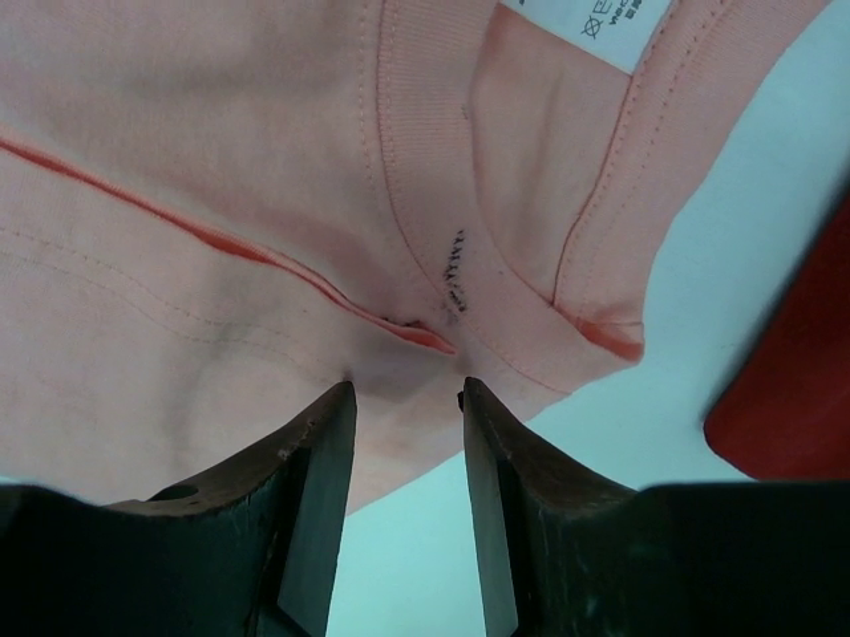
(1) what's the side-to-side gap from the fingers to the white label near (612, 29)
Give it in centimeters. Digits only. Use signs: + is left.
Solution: -4.4
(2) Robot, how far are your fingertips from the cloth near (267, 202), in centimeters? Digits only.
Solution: 6.3
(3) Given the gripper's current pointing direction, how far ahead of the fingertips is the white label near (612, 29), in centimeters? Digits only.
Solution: 3.4
